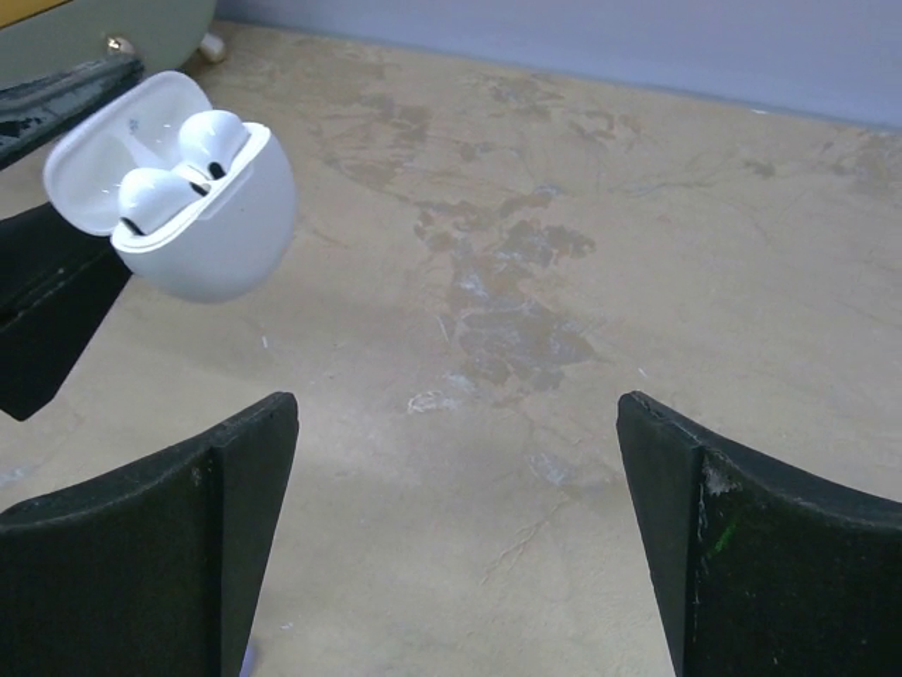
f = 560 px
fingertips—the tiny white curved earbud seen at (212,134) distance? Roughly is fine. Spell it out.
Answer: four inches
